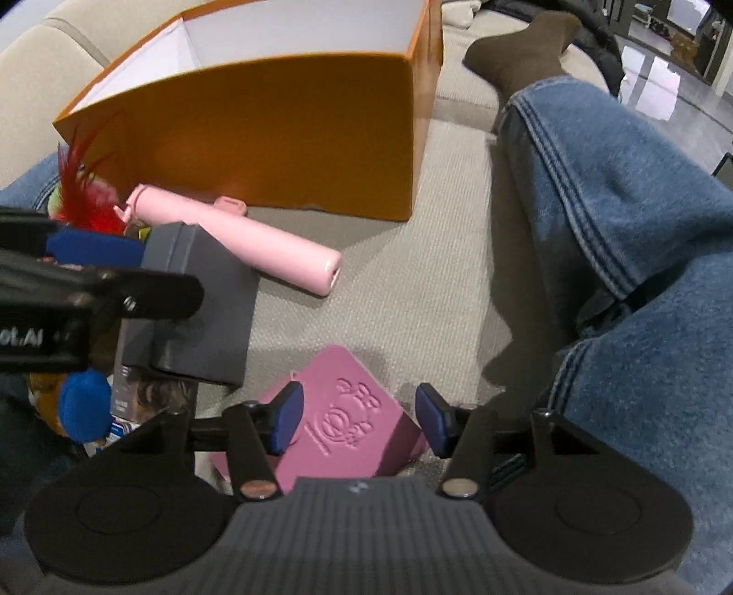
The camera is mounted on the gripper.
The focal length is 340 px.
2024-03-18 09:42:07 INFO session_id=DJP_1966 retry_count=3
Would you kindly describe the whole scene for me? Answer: Several small items, including a pink cylinder, a flat pink item with a raised design and a dark grey box, lie among denim-clad legs on pale upholstery. An open orange-brown box with a white inside stands behind them. Black gripper parts with blue pads reach in from the bottom, and another black mechanical part comes in from the left.
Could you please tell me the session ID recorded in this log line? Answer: The session ID is DJP_1966.
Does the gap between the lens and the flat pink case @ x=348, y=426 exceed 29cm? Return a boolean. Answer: False
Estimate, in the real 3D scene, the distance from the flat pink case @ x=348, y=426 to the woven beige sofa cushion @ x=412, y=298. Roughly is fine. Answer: Around 8cm.
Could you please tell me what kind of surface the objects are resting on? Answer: They are resting on a beige fabric seat that looks like a sofa.
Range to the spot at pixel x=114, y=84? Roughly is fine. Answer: Around 21cm.
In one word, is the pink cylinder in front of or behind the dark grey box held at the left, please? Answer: Behind
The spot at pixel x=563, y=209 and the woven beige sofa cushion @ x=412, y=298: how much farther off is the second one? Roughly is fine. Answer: Looks like 5cm.
